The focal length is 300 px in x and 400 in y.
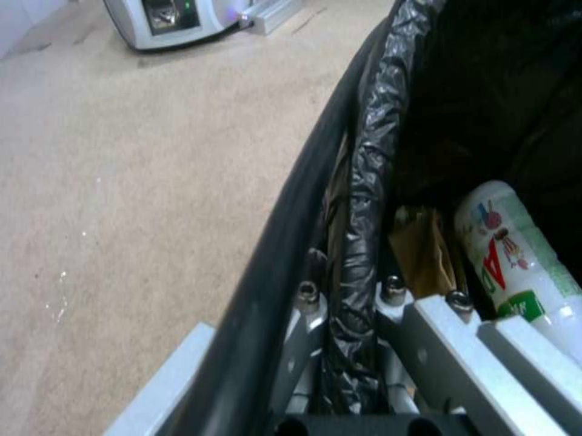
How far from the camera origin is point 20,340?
480mm

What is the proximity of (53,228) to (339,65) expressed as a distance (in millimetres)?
769

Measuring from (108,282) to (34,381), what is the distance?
142 millimetres

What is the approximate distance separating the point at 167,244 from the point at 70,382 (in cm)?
21.2

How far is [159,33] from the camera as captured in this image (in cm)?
99.5

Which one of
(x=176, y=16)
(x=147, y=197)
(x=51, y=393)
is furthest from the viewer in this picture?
(x=176, y=16)

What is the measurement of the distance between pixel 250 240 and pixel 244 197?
9.5 cm

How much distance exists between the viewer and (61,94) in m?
0.987

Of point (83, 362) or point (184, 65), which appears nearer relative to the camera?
point (83, 362)

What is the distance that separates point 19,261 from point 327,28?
96.7cm

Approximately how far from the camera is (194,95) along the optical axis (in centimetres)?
86.1

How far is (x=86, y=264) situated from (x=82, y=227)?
0.295 feet

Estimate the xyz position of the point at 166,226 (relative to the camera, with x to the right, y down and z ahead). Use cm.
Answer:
(-24.1, 0.8, 57.7)

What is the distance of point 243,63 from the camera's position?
36.97 inches

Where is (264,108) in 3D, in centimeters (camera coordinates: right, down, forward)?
(-6.7, -22.0, 77.0)

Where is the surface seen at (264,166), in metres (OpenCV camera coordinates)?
(-0.056, -0.089, 0.641)

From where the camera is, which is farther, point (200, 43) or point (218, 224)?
point (200, 43)

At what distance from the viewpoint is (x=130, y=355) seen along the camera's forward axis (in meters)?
0.441

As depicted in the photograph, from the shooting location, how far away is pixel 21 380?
44.1 centimetres

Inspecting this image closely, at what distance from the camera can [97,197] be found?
25.79 inches

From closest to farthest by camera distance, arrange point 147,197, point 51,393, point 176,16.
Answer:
1. point 51,393
2. point 147,197
3. point 176,16

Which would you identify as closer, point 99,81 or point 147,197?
point 147,197

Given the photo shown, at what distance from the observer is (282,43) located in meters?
0.985
